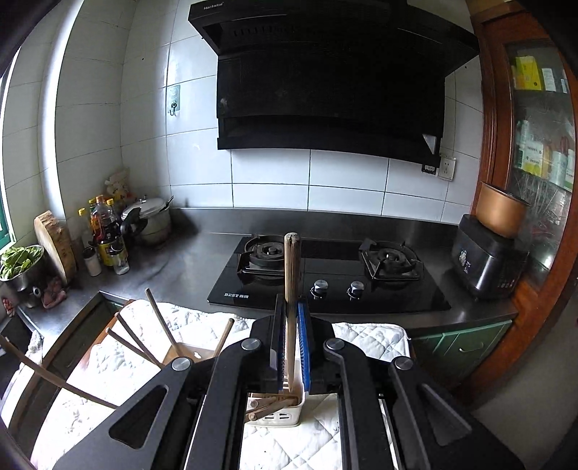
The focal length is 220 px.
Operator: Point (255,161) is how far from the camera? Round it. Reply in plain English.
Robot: The camera is separated from point (255,161) by 87 centimetres.
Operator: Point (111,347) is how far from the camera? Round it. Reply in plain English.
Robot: The camera is separated from point (111,347) by 36 centimetres.
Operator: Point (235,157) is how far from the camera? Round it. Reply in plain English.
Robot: The camera is separated from point (235,157) by 87 centimetres.
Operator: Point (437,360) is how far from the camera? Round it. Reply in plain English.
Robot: The camera is separated from point (437,360) by 56 centimetres.
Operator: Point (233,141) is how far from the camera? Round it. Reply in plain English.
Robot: The camera is separated from point (233,141) by 77 centimetres.
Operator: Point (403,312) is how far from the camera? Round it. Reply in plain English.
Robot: The camera is separated from point (403,312) by 55 centimetres.
